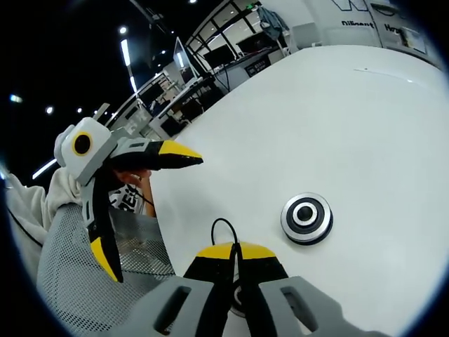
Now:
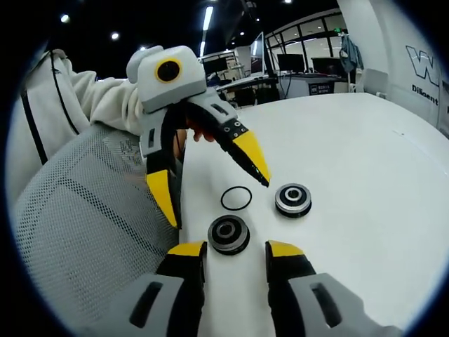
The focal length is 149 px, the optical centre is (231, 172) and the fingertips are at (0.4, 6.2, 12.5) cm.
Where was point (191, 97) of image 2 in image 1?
[111, 153]
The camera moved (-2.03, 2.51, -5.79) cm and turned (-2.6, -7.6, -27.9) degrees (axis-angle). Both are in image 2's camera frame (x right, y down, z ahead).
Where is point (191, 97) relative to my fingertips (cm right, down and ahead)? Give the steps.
Same point in image 1: (111, 153)
Lens distortion: too large to triangulate
Depth ≈ 15.1 cm
Right of the camera ≈ -4.6 cm
Down from the camera ≈ -8.5 cm
Offset = (right, down, depth) − fingertips = (-4.6, -8.5, 15.1) − (0.4, 6.2, 12.5) = (-5.0, -14.7, 2.6) cm
Is that point where the fingertips would close? no
